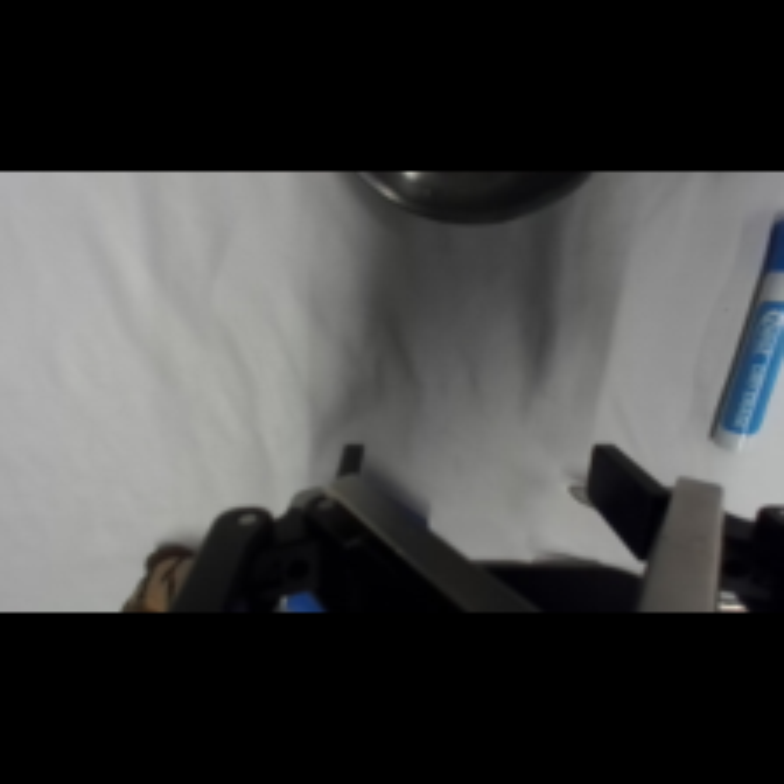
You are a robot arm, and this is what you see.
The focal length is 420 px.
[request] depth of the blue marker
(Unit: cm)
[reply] approximately 23.0 centimetres
